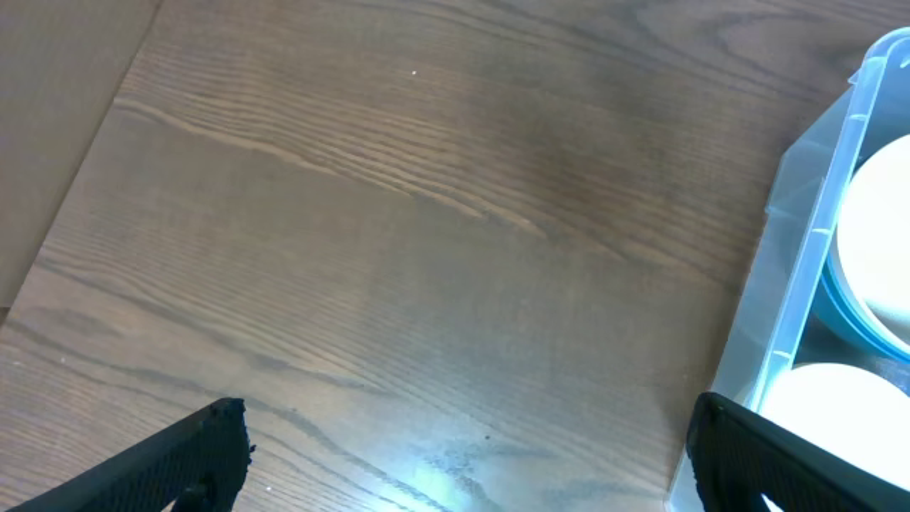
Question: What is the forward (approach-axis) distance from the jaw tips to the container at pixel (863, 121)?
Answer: Around 21.0 cm.

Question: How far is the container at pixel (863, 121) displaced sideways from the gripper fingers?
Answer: 24.2 cm to the right.

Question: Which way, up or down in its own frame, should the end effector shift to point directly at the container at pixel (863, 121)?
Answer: Up.

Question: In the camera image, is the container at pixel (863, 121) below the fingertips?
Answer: No.

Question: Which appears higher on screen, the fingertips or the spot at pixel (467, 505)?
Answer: The fingertips.

